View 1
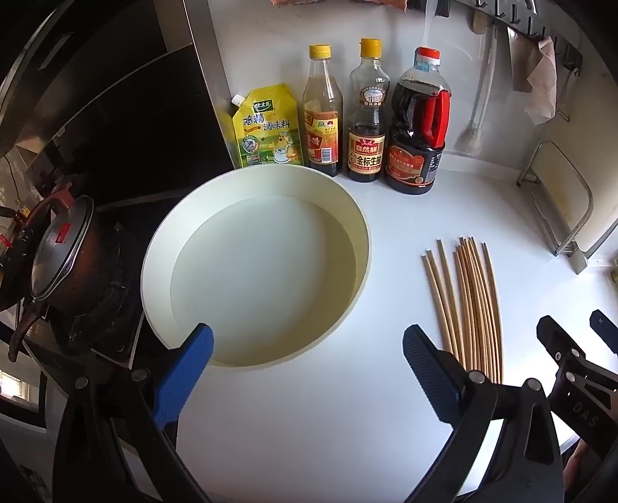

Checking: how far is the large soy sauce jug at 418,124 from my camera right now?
Roughly 30 cm.
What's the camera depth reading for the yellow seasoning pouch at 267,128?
Roughly 39 cm.
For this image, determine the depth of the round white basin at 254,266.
Roughly 31 cm.
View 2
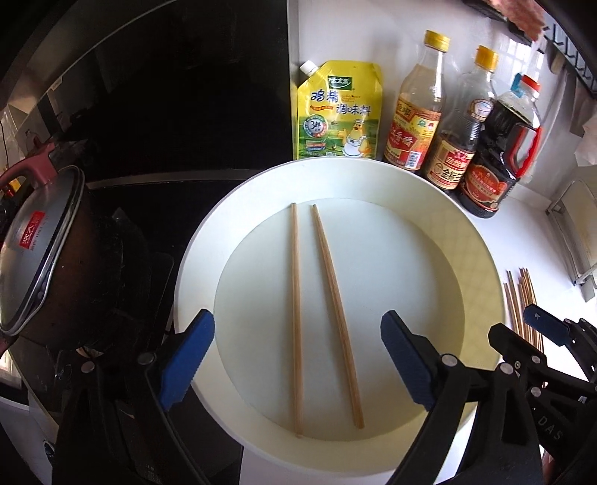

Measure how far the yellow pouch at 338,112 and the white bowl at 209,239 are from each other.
Roughly 26 cm.
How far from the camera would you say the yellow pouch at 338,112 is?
Roughly 29 cm.
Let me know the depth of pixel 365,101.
Roughly 27 cm.
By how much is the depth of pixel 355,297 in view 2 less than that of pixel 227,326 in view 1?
5 cm.
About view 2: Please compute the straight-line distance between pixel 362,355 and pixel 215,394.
Roughly 13 cm.
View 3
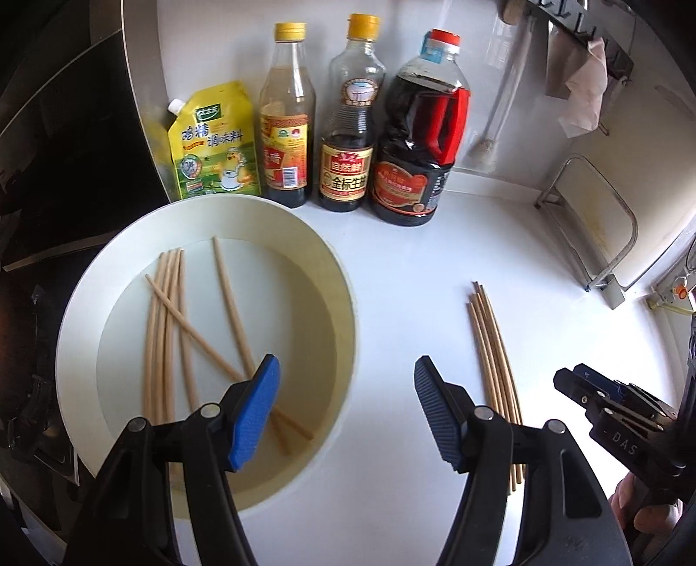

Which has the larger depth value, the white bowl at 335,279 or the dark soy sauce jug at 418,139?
The dark soy sauce jug.
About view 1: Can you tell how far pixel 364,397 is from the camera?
Roughly 23 cm.
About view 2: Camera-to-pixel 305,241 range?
Roughly 24 cm.
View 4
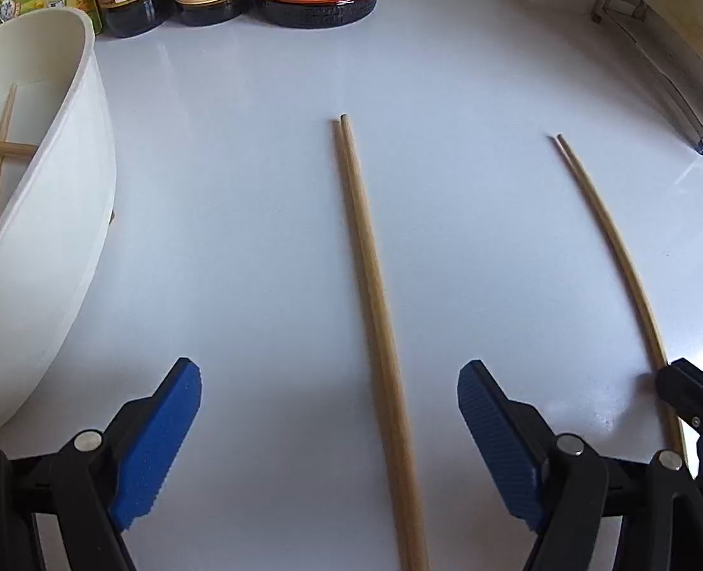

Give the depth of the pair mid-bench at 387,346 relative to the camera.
Roughly 16 cm.
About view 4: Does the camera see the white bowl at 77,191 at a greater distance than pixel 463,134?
No.
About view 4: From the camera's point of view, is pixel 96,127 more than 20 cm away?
No.
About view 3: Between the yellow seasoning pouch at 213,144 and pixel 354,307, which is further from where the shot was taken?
The yellow seasoning pouch at 213,144.
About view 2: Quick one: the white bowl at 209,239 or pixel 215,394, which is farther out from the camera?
The white bowl at 209,239.
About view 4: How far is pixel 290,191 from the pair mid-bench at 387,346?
Roughly 9 cm.
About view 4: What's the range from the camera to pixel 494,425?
Roughly 9 cm.
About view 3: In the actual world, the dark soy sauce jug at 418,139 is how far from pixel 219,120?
Roughly 26 cm.
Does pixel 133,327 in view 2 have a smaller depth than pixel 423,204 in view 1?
Yes.
